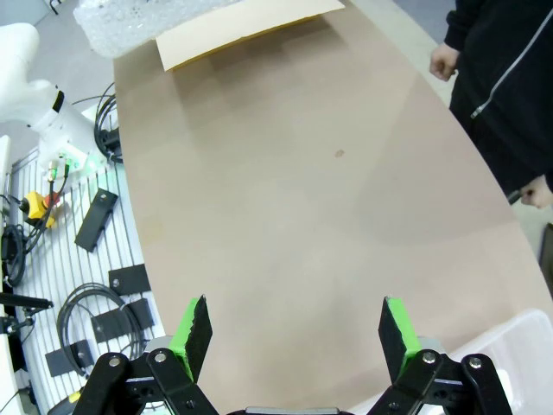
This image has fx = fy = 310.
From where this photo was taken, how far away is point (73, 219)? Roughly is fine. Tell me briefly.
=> From where the picture was taken, point (73, 219) is about 675 mm away.
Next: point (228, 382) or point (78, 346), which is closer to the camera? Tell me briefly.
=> In the depth comparison of point (228, 382) and point (78, 346), the closer one is point (228, 382).
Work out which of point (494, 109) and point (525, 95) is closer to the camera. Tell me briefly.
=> Comparing point (494, 109) and point (525, 95), the smaller distance from the camera belongs to point (525, 95).
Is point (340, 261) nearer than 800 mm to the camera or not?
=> Yes.
